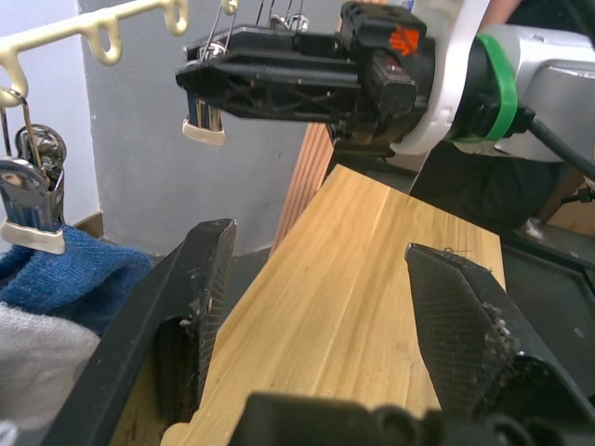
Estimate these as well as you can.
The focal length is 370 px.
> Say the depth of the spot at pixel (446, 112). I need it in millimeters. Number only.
149
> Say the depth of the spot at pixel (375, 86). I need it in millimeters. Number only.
131
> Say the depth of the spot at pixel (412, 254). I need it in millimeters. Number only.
103
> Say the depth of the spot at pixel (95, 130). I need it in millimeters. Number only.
880
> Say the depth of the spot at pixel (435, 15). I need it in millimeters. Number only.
142
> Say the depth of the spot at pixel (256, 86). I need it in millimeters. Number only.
131
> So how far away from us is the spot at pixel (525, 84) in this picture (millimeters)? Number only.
159
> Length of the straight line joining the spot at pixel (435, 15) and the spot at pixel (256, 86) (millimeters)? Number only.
78
